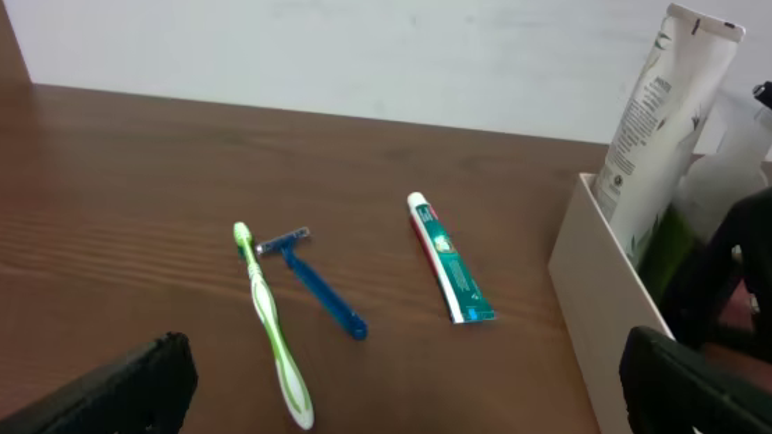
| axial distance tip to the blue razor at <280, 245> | 243 millimeters |
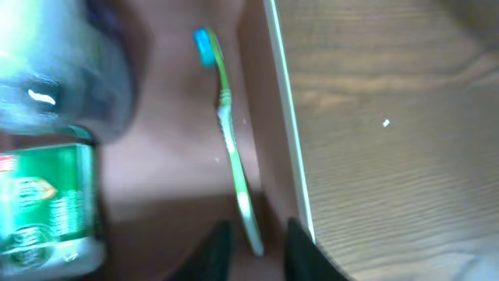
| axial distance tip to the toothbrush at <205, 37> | 156 millimeters |
